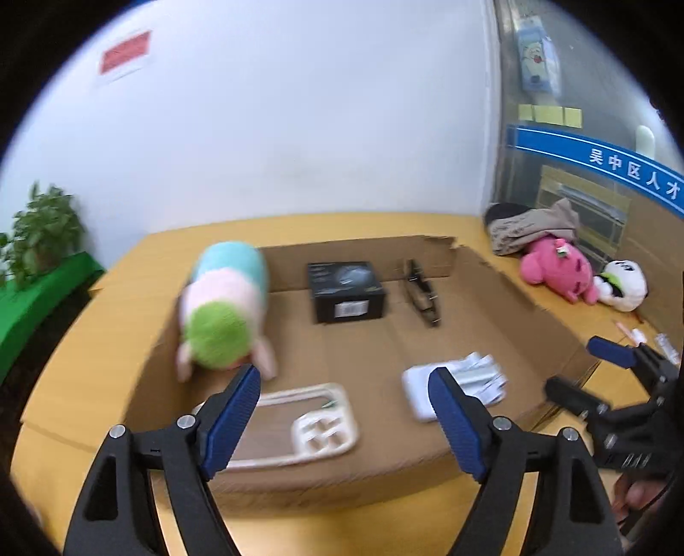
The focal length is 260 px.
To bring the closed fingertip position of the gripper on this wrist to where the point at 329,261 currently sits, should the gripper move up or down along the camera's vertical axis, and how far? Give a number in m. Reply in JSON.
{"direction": "up", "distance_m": 0.089}

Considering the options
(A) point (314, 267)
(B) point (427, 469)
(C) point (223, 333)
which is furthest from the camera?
(A) point (314, 267)

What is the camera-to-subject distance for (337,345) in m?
0.314

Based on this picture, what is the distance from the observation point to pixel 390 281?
1.463 feet

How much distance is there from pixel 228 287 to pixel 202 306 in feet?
0.119

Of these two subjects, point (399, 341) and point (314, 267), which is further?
point (314, 267)

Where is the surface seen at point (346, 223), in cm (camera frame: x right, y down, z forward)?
(1.2, -21.0, 74.2)

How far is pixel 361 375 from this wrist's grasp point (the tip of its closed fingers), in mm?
155

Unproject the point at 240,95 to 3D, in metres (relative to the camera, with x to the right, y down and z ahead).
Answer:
(-0.306, -0.606, 0.575)

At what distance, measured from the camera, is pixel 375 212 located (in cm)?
85.7

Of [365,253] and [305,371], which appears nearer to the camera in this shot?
[305,371]

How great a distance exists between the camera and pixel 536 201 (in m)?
0.758

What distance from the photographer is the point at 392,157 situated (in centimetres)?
78.2

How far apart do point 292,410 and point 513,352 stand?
11.51 inches

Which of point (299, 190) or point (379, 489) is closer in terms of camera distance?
point (379, 489)

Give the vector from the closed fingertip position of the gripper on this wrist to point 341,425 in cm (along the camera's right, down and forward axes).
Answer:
(0.0, 8.1, 8.5)

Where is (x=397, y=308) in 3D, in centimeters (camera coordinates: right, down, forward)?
(8.1, 1.7, 38.1)

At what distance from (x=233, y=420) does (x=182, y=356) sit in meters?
0.181

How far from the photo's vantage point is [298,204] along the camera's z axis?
81.3cm

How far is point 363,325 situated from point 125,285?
51.3cm

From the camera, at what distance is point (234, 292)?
0.773 feet

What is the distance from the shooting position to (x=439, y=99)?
681 mm

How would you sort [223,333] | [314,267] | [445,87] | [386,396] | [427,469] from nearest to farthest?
[427,469]
[223,333]
[386,396]
[314,267]
[445,87]

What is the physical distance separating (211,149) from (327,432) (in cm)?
82.2

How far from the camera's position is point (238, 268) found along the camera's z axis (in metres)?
0.272

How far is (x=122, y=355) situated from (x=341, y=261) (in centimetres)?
36.5

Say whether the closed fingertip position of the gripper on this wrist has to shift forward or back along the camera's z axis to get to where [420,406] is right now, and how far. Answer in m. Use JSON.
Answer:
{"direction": "forward", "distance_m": 0.093}
